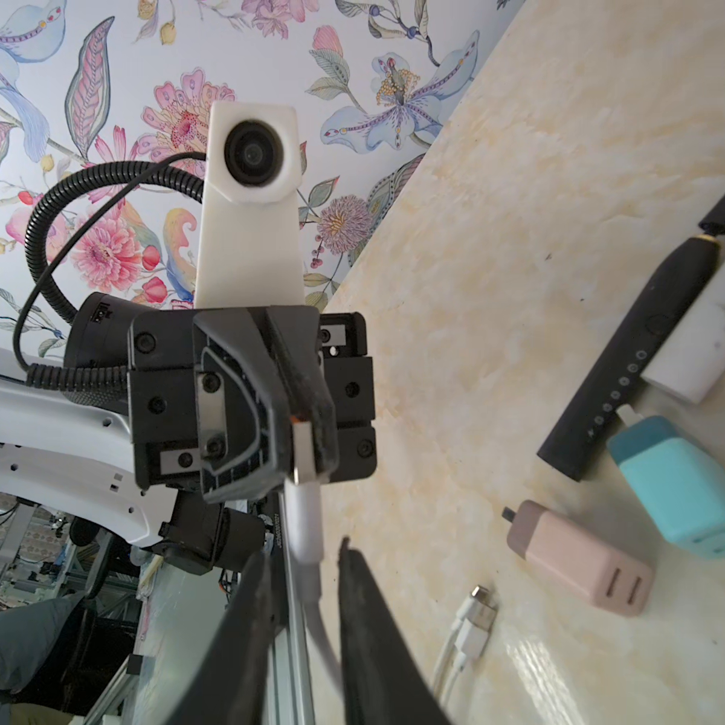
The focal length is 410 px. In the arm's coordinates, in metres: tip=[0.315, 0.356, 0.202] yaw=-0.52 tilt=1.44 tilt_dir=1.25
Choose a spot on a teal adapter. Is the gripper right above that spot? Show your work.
Teal adapter: at (706, 519)
Spot straight below the gripper: (692, 702)
Error right in the image ≈ 0.049 m
Error up in the image ≈ 0.037 m
Image right, in the arm's axes = (cos(yaw), sin(yaw)) = (cos(-0.52), sin(-0.52)) = (0.868, -0.497)
Image up, in the arm's axes = (-sin(yaw), cos(yaw)) = (0.497, 0.868)
Move = error right × image right + error up × image up = 0.049 × (0.868, -0.497) + 0.037 × (0.497, 0.868) = (0.061, 0.008) m
Goal = tip + move = (0.315, 0.356) + (0.061, 0.008) = (0.376, 0.364) m
Distance to move = √(0.061² + 0.008²) = 0.062 m
Lined up (within 0.02 m)? 0.062 ≥ 0.02, so no
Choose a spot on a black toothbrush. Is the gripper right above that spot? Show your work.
Black toothbrush: at (678, 280)
Spot straight below the gripper: (692, 702)
Error right in the image ≈ 0.099 m, ignoring height (the point only appears left of the landing spot because of the viewpoint)
Error up in the image ≈ 0.141 m
Image right, in the arm's axes = (cos(yaw), sin(yaw)) = (cos(-0.52), sin(-0.52)) = (0.868, -0.497)
Image up, in the arm's axes = (-sin(yaw), cos(yaw)) = (0.497, 0.868)
Move = error right × image right + error up × image up = 0.099 × (0.868, -0.497) + 0.141 × (0.497, 0.868) = (0.156, 0.073) m
Goal = tip + move = (0.315, 0.356) + (0.156, 0.073) = (0.471, 0.429) m
Distance to move = √(0.156² + 0.073²) = 0.172 m
Lined up (within 0.02 m)? 0.172 ≥ 0.02, so no
